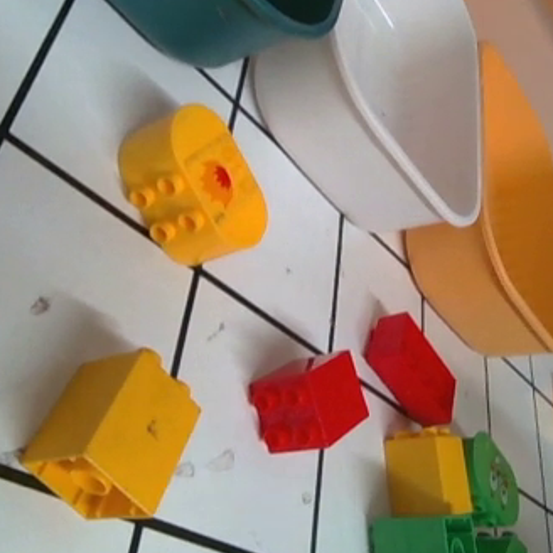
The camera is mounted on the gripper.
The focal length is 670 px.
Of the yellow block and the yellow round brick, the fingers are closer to the yellow block.
